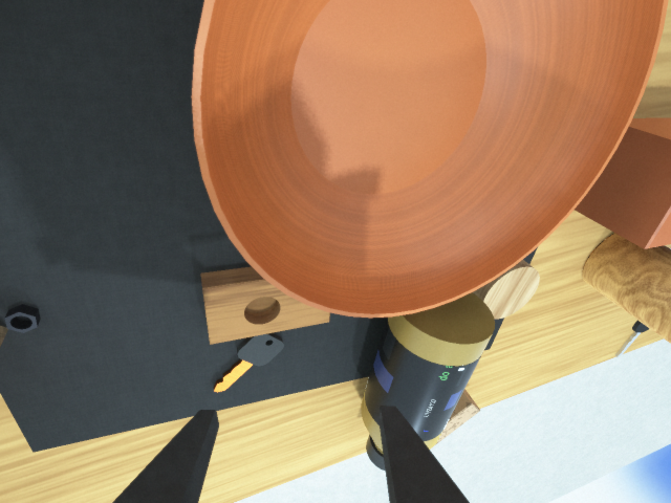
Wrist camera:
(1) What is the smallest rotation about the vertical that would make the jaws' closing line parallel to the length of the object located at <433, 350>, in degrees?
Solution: approximately 80 deg
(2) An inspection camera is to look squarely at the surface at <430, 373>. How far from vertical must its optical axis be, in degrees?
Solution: approximately 33 deg
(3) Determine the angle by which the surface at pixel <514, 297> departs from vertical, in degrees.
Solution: approximately 90 deg
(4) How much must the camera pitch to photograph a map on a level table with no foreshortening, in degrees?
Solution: approximately 40 deg
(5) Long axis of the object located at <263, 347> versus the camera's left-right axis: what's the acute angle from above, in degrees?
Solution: approximately 40 deg
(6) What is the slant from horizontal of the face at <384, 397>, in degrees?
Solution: approximately 73 deg
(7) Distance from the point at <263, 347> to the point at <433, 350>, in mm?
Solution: approximately 88 mm
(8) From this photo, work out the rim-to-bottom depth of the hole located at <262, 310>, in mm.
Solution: approximately 8 mm
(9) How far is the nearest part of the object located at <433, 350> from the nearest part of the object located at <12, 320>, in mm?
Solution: approximately 156 mm
